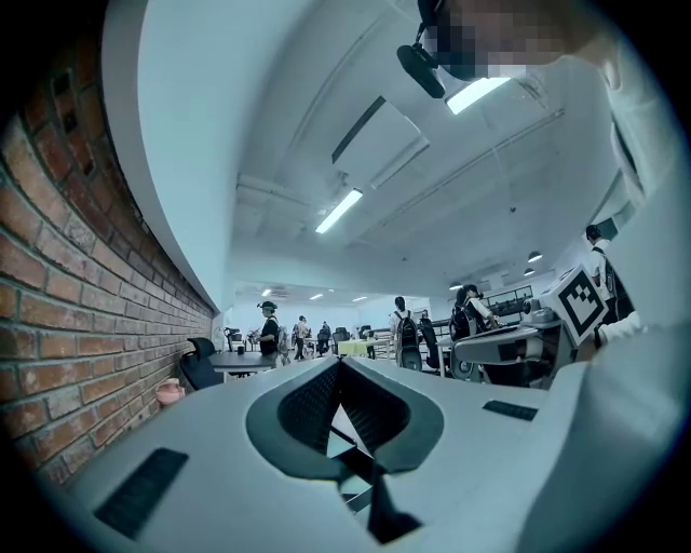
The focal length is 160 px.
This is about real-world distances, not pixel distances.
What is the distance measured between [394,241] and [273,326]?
362.6cm

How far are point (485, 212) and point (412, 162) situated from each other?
247.9cm

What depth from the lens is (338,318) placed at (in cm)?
530.3

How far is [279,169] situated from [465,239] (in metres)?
5.225

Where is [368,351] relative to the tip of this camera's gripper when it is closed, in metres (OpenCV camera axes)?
(0.567, 1.716, 3.492)

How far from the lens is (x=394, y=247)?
4.634m

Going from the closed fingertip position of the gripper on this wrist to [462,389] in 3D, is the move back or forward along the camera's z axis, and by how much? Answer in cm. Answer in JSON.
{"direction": "back", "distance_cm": 5.8}

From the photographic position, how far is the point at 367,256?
15.228 ft

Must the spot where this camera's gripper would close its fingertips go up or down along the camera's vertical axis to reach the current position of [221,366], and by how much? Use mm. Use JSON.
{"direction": "down", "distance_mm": 851}

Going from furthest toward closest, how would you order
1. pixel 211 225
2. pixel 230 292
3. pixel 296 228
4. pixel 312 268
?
pixel 312 268 → pixel 296 228 → pixel 230 292 → pixel 211 225

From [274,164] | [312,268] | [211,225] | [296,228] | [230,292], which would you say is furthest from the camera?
[312,268]

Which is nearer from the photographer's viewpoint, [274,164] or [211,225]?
[211,225]

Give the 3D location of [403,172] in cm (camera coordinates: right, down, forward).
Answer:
(98.6, -173.6, 237.2)

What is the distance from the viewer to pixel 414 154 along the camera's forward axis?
1552 mm

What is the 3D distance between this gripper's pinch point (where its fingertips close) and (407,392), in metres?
0.055

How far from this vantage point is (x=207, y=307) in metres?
1.852

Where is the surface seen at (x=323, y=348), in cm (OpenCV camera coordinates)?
(-68.2, 237.8, 508.9)

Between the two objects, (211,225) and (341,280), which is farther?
(341,280)

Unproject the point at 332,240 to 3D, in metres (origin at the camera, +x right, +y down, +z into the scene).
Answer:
(-0.304, -0.900, 4.032)

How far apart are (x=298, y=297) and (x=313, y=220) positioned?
2.959 metres

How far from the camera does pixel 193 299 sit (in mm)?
1181

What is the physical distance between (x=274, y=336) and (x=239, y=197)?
225.0 centimetres

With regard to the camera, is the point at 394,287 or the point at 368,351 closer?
the point at 368,351

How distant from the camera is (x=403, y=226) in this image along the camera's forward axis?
147.66 inches

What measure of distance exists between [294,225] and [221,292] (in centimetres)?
181.5

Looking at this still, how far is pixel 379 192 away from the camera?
2.786 m

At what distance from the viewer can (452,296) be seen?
5.689m
